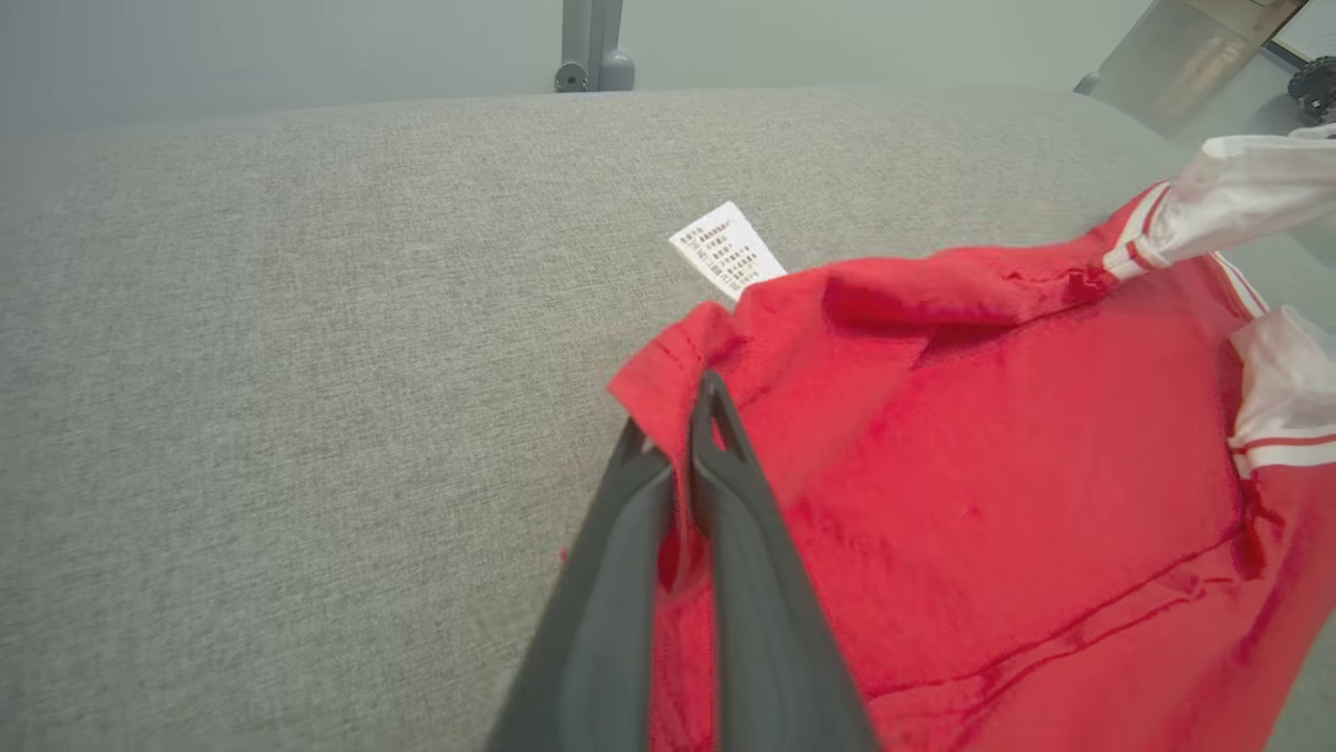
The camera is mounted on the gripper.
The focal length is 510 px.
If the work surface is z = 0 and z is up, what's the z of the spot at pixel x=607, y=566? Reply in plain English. It's 4 in up.
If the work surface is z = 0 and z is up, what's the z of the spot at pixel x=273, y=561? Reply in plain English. It's 0 in up.
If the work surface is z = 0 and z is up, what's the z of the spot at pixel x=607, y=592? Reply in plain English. It's 4 in up.
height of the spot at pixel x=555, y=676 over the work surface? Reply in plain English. It's 4 in up.
